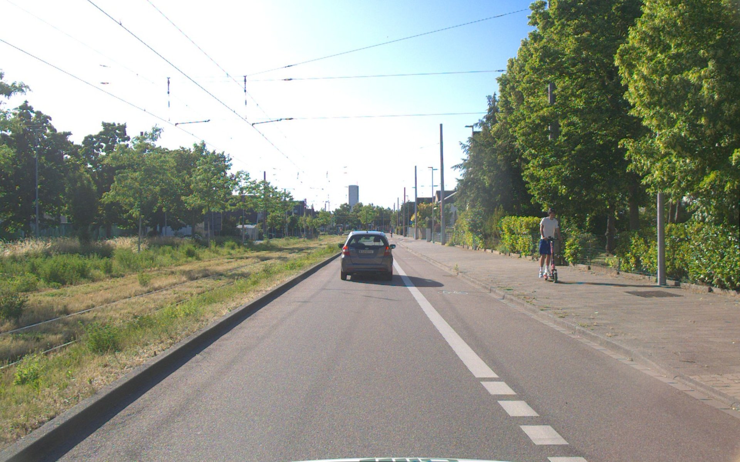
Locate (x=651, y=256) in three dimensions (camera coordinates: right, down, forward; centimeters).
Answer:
(733, 75, 1656)

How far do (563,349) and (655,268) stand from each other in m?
9.82

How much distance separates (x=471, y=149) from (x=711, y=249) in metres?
29.1

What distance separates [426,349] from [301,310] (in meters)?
4.36

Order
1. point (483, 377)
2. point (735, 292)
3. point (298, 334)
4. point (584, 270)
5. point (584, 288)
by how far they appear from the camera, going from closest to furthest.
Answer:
point (483, 377), point (298, 334), point (735, 292), point (584, 288), point (584, 270)

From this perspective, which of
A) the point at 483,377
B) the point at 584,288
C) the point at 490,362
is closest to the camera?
the point at 483,377

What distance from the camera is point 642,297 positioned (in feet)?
41.3

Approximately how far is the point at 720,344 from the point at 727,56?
4.87 metres

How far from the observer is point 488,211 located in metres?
39.8

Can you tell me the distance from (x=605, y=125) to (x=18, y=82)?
16889mm

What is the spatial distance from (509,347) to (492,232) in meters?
30.8

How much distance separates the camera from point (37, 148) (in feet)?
155

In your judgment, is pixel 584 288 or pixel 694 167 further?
pixel 584 288

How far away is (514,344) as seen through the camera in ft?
27.7

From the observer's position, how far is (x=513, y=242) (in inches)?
1288

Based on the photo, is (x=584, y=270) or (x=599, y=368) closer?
(x=599, y=368)

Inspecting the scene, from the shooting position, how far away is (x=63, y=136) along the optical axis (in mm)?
48792

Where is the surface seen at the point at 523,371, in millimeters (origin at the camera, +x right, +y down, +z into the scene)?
(1592, 1487, 6726)

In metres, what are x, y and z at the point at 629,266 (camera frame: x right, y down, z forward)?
(7.37, 1.08, 18.14)

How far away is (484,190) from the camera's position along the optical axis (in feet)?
127

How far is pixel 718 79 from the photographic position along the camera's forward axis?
996 centimetres

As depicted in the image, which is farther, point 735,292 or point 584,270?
point 584,270

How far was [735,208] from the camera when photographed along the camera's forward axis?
14.0 metres
